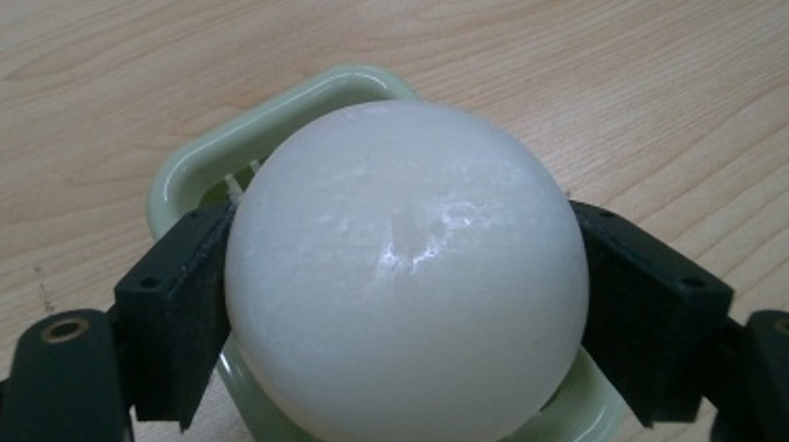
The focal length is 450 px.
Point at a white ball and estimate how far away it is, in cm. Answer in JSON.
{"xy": [405, 259], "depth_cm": 6.8}
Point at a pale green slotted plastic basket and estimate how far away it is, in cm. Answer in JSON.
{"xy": [207, 174], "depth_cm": 13.1}
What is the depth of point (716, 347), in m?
0.065
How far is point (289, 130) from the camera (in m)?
0.138
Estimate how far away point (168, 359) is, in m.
0.066
